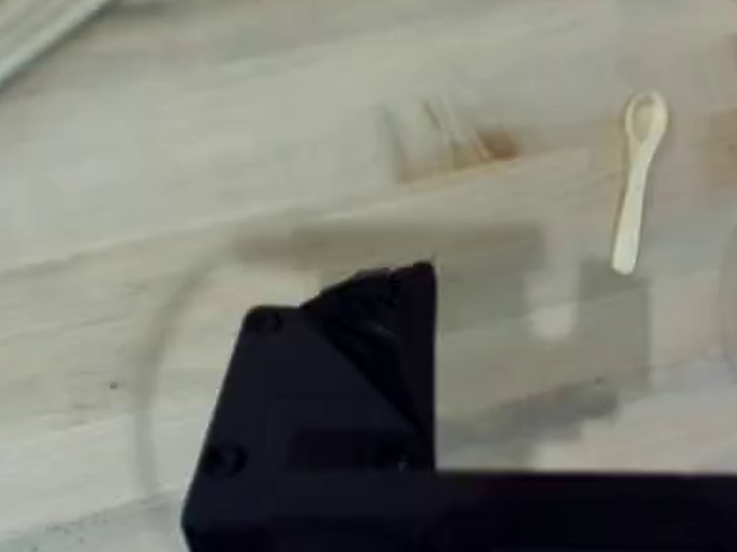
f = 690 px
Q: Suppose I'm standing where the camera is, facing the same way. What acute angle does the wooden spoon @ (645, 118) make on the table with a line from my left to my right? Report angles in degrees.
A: 75
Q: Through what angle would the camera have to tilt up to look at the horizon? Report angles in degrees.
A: 88
